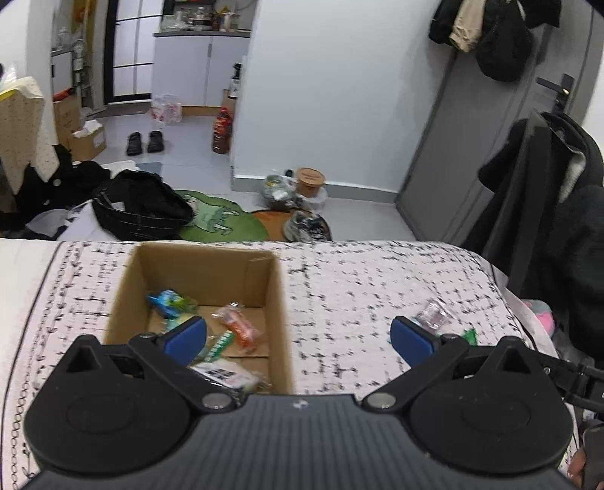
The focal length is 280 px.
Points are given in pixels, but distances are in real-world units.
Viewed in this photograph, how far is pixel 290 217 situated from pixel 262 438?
109.4 centimetres

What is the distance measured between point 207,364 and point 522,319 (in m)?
0.494

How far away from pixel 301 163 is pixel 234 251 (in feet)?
3.754

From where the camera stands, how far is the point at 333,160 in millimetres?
1340

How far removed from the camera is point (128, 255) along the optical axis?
1.163 feet

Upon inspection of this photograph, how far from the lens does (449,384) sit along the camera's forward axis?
0.197 feet

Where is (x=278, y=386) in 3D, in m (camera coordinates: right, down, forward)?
(-0.019, 0.119, 0.228)

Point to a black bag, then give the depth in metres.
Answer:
(144, 207), 0.870 metres

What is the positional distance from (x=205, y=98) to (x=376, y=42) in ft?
5.246

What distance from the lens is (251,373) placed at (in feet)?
0.855

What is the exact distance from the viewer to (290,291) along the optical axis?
37.3 cm

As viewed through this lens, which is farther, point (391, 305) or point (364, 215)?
point (364, 215)

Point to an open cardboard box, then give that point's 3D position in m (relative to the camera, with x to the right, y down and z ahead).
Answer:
[278, 302], at (-0.020, 0.046, 0.256)

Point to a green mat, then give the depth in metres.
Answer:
(223, 222), 1.138 metres

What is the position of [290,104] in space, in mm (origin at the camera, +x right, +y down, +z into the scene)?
(-42, -650, 1117)

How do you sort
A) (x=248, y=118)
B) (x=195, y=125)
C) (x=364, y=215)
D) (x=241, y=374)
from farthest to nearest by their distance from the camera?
(x=195, y=125), (x=364, y=215), (x=248, y=118), (x=241, y=374)

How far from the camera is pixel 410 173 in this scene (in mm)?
1416

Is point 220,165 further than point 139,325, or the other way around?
point 220,165

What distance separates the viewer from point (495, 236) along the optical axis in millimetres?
485

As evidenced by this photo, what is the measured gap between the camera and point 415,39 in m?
0.912
